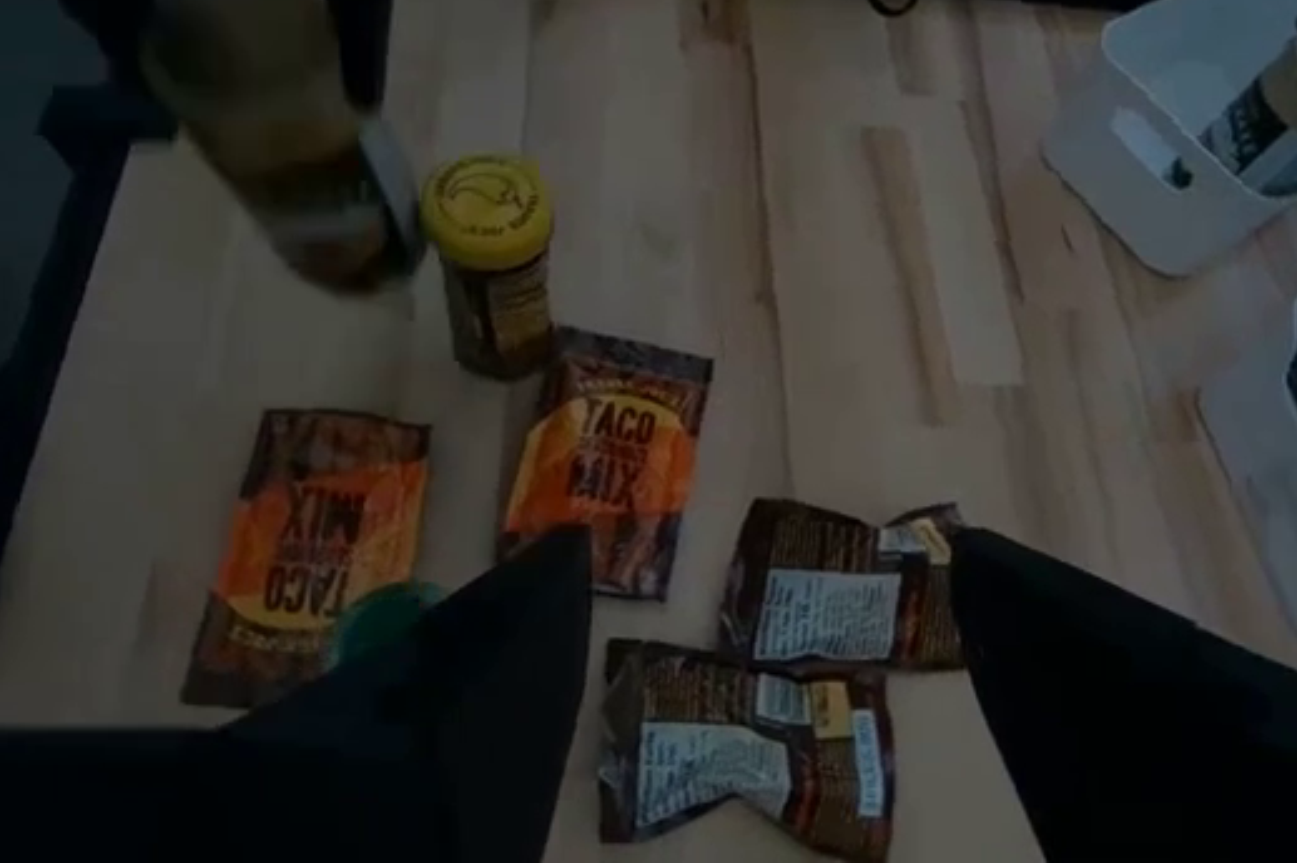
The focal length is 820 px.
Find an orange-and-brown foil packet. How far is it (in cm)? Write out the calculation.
Pixel: (608, 452)
Edge pixels: (526, 447), (688, 482)
Span in pixels = sqrt((688 - 526)**2 + (482 - 447)**2) = 166 px
Real span ~ 7.6 cm
Distance from the camera = focal length * real span / span in pixels = 820 * 7.6 / 166 = 37.5 cm
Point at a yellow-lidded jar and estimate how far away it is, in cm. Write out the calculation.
Pixel: (485, 196)
Edge pixels: (442, 267), (545, 267)
Span in pixels = 545 - 442 = 103 px
Real span ~ 4.0 cm
Distance from the camera = focal length * real span / span in pixels = 820 * 4.0 / 103 = 31.8 cm
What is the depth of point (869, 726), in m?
0.34
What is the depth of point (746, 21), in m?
0.53
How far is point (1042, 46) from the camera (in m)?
0.56
